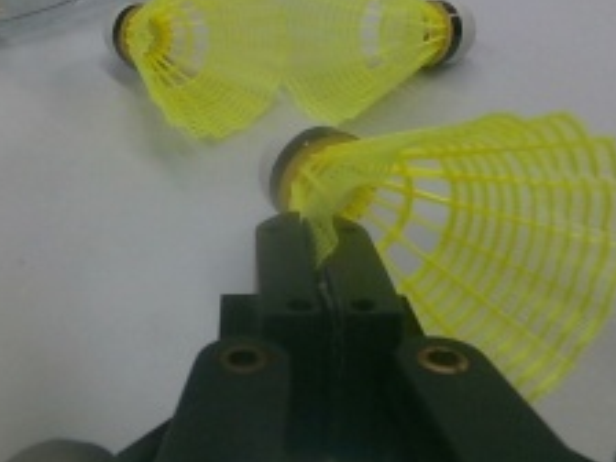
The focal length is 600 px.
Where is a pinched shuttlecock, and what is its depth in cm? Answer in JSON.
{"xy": [199, 39], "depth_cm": 25.0}
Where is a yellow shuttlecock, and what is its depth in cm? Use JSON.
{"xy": [507, 265], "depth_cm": 16.3}
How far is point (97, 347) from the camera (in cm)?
17.3
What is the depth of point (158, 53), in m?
0.244
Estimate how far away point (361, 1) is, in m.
0.241
